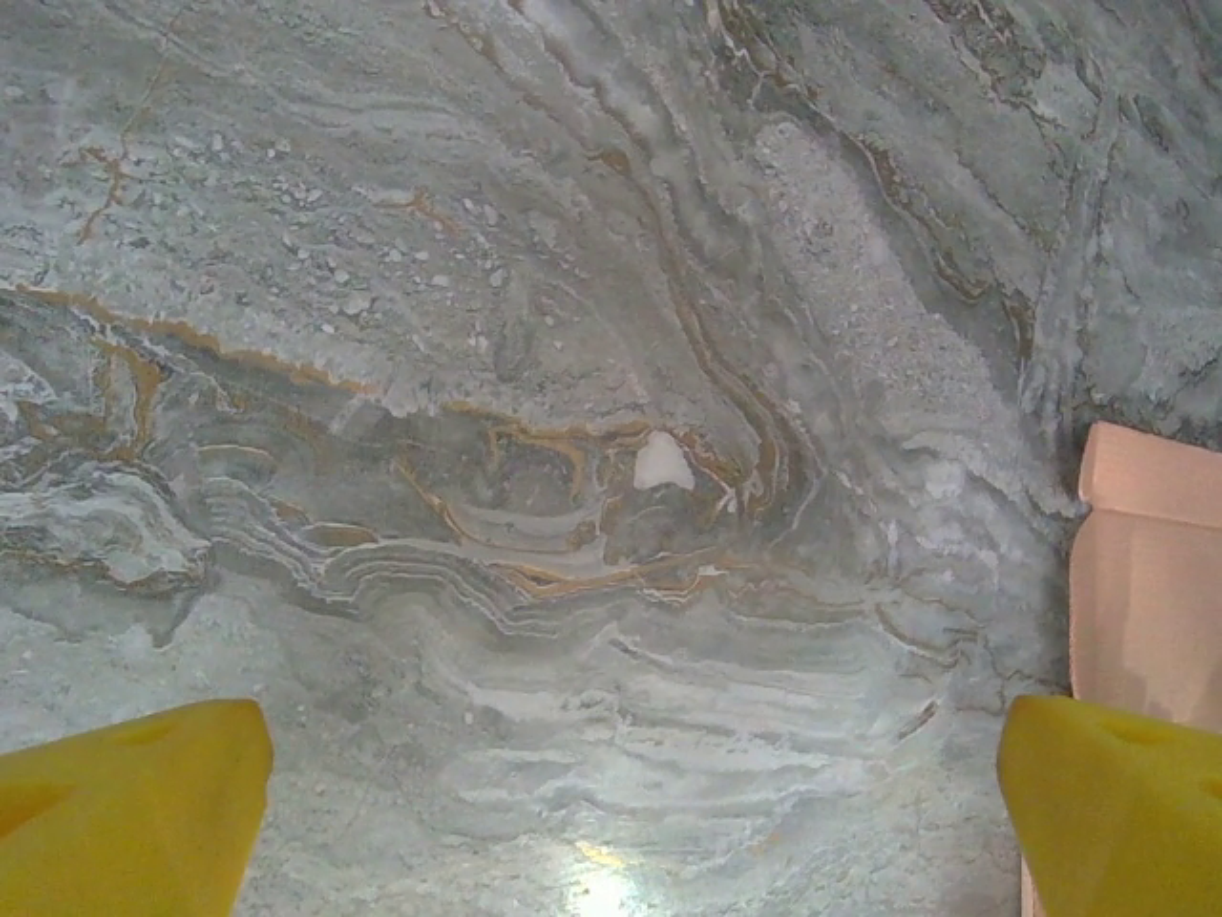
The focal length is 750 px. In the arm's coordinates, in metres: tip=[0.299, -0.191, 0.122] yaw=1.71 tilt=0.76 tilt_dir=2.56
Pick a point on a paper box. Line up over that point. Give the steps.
Paper box: at (1150, 575)
Where the gripper would land: (400, 639)
Error right in the picture ≈ 0.373 m
Error up in the picture ≈ 0.001 m
Picture right, in the arm's axes = (cos(yaw), sin(yaw)) = (cos(1.71), sin(1.71)) = (-0.139, 0.990)
Picture up, in the arm's axes = (-sin(yaw), cos(yaw)) = (-0.990, -0.139)
Move = error right · picture right + error up · picture up = 0.373 · (-0.139, 0.990) + 0.001 · (-0.990, -0.139) = (-0.053, 0.369) m
New position = tip + move = (0.299, -0.191) + (-0.053, 0.369) = (0.246, 0.178) m
Distance to move = √((-0.053)² + 0.369²) = 0.373 m
Already lined up (within 0.02 m)? 0.373 ≥ 0.02, so no
